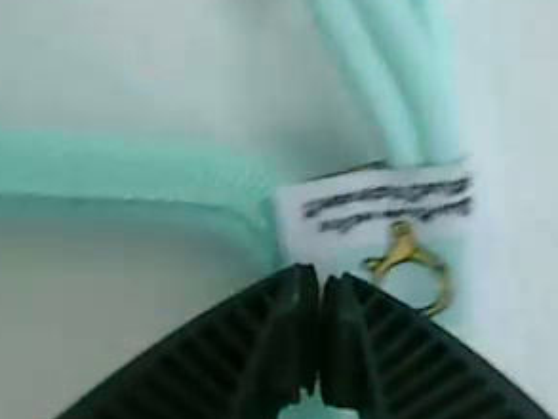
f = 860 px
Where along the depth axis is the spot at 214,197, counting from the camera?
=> 15.9 centimeters
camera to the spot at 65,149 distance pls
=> 16.1 centimeters
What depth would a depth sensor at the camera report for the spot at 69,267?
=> 16.4 centimeters
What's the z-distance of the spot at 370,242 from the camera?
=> 14.0 centimeters
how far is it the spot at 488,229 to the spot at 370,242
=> 2.8 centimeters
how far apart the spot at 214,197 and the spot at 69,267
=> 3.0 centimeters
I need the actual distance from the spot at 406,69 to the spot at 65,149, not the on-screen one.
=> 6.4 centimeters
